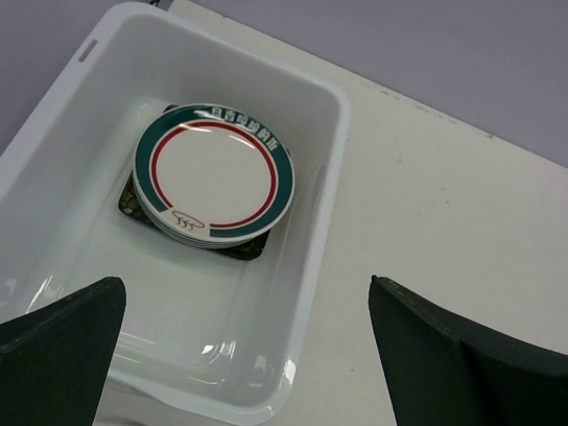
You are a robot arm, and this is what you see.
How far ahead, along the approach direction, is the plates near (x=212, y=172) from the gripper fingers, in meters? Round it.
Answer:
0.31 m
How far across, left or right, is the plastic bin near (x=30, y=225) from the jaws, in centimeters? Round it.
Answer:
left by 23 cm
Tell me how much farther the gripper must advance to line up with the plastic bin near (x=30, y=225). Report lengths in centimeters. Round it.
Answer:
19 cm
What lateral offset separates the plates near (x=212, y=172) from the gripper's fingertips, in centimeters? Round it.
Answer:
left by 6 cm
